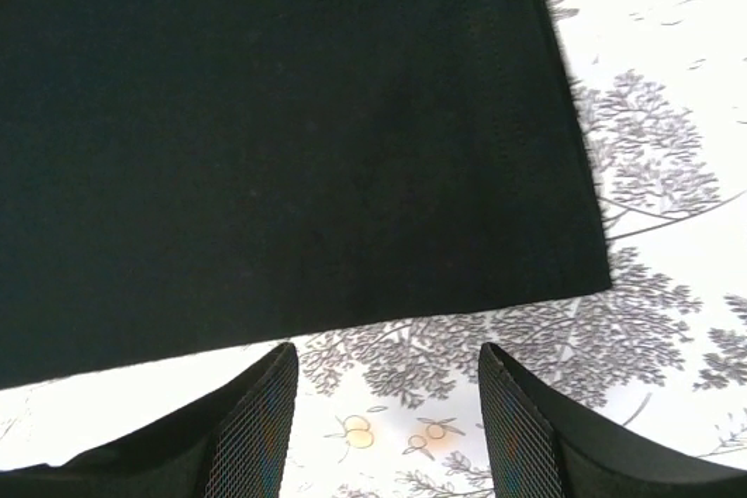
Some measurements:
For someone facing the lens head-on, which arm, left or right, could reach the table cover at pixel (x=702, y=45) without crossing their body?
=> left
If this photo were cut into a left photo and a right photo, which one, left or right, would the table cover at pixel (x=702, y=45) mostly be missing from?
=> left
